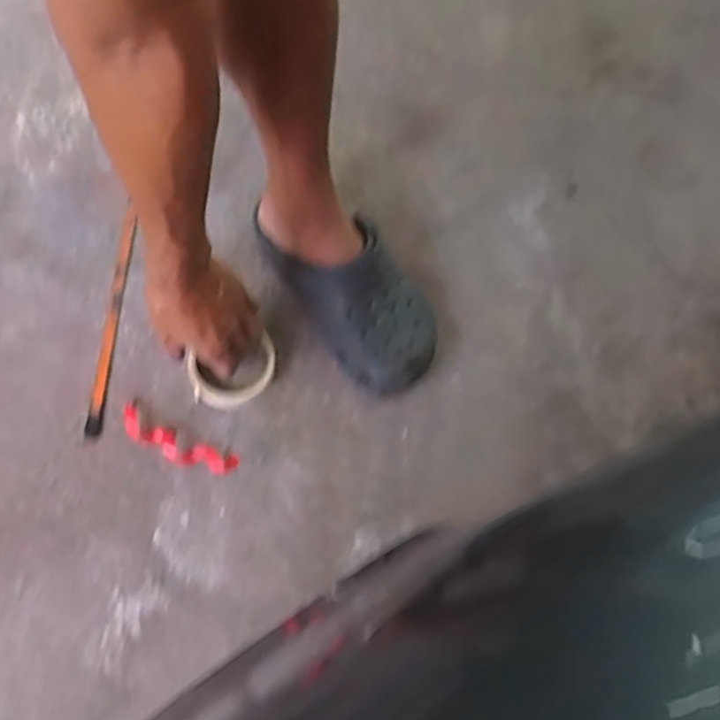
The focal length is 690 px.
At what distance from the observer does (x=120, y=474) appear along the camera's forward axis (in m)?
0.703

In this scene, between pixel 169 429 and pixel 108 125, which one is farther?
pixel 169 429

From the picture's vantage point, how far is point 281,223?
28.68 inches

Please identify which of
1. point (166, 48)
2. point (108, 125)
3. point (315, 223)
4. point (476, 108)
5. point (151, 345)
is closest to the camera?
point (166, 48)

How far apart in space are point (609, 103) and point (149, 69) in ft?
2.516

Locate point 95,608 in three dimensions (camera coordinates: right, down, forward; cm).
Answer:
(-25.5, 24.0, 65.0)

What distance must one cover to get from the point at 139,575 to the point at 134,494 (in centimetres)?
8.3

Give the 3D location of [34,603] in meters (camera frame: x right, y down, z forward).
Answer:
(-0.315, 0.235, 0.647)

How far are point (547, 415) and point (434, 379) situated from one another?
13.1 cm

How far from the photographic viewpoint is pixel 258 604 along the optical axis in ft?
2.147

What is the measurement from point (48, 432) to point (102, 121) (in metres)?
0.395

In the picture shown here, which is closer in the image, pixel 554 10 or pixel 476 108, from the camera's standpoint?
pixel 476 108

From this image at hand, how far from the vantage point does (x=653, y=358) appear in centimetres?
79.4

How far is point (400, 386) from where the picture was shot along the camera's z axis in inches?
28.08

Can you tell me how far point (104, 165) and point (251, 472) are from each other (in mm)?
419

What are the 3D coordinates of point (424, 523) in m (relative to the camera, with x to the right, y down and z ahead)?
(0.063, 0.160, 0.676)

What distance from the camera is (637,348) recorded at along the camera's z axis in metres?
0.794

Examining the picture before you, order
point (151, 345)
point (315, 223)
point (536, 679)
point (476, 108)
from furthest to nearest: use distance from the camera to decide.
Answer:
point (476, 108)
point (151, 345)
point (315, 223)
point (536, 679)

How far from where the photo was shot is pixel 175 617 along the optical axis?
647 millimetres

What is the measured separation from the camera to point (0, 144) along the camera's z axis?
2.819 feet

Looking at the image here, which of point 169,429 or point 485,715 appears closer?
point 485,715

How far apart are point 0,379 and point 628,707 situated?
0.661m

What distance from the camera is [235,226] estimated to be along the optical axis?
0.866 meters
